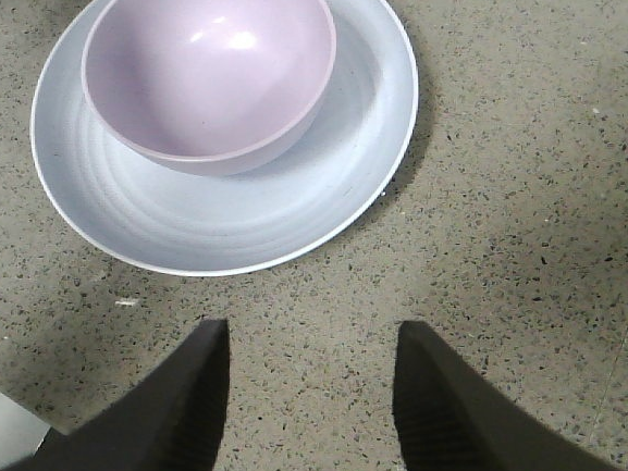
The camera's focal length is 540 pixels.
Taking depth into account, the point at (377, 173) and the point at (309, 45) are 8.8 cm apart.
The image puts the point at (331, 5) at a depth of 33.8 cm.
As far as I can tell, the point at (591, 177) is 29.7 cm from the camera.
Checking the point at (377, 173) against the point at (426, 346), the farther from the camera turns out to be the point at (377, 173).
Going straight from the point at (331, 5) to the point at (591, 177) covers 18.6 cm.
